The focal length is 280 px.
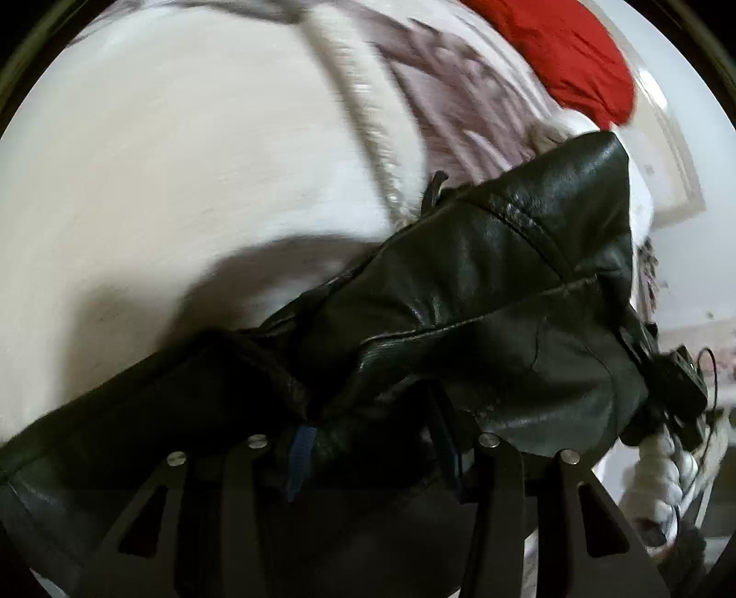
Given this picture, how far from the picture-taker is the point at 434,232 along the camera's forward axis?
129 millimetres

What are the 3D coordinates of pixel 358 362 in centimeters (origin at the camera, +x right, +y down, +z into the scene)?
(-0.4, 2.2, 11.1)

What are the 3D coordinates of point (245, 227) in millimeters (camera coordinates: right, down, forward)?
(-59, -38, 124)

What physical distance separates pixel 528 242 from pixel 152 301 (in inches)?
6.92

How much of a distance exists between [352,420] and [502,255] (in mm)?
105

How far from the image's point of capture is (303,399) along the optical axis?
11.1 centimetres

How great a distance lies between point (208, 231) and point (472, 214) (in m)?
0.124

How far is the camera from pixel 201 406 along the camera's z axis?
11.3cm

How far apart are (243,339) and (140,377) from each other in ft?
0.182

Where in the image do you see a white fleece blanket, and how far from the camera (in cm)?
[161,184], 9.9 cm

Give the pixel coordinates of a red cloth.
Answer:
(566, 51)

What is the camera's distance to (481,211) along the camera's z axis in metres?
0.123

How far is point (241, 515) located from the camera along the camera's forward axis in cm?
4.8

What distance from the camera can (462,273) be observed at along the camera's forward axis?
125mm

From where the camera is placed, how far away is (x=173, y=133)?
0.333ft

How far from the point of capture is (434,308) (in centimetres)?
12.4

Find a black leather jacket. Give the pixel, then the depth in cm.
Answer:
(483, 285), 12.7 cm
